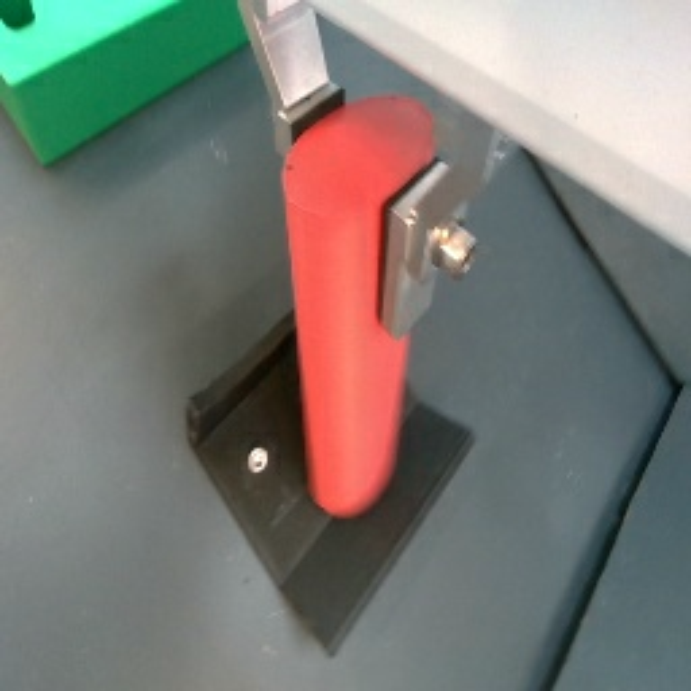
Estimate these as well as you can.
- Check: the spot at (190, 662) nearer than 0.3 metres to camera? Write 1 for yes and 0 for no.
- 1
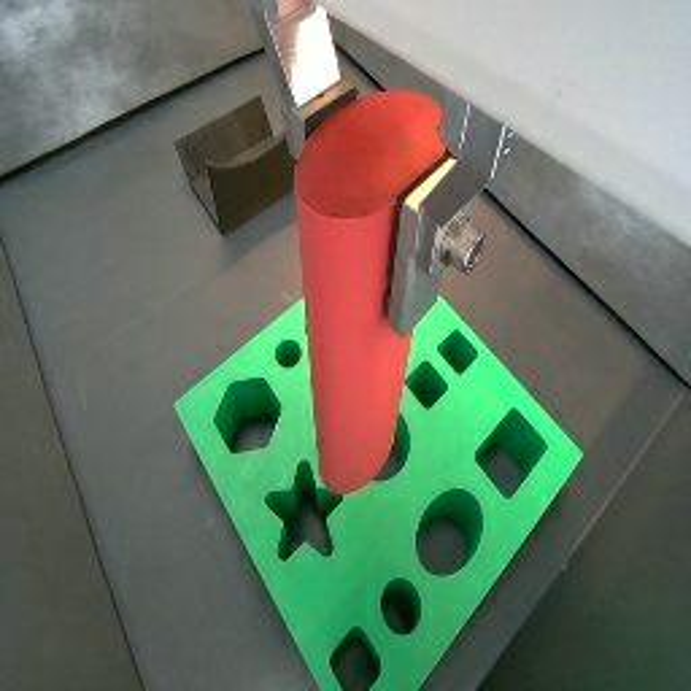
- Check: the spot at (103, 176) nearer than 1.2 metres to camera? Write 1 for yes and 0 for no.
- 1
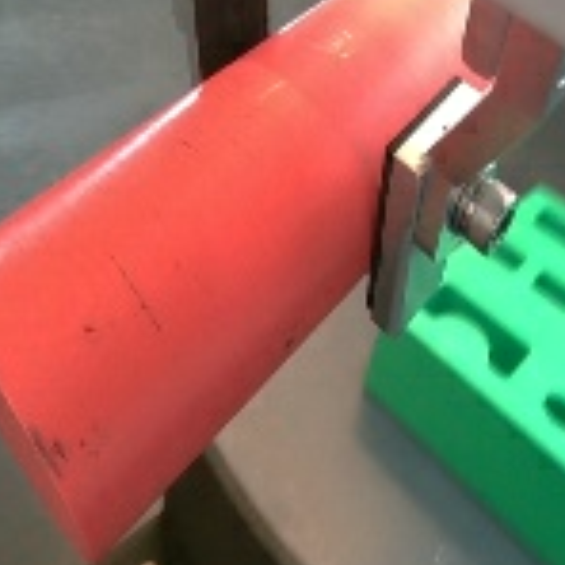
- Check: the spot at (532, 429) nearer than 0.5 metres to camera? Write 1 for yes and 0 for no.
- 1
